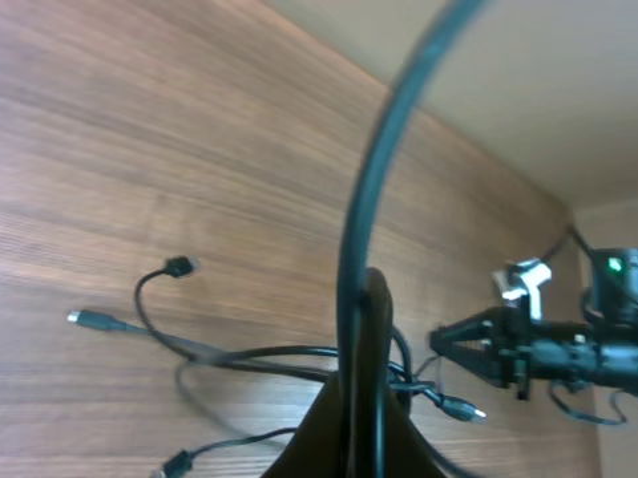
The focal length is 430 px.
- the surface at 4,389 camera range (inches): 12.6
- the surface at 439,132 depth estimate (inches): 27.9
- the surface at 230,101 observed depth (inches): 18.9
- depth reading for the surface at 425,36 (inches): 22.3
- the surface at 439,132 / the surface at 230,101 distance (inches): 14.9
- the surface at 77,441 camera distance (inches): 13.3
- farther of the surface at 172,314 and the surface at 75,395: surface at 172,314
- the surface at 425,36 / the surface at 77,441 distance (inches): 22.8
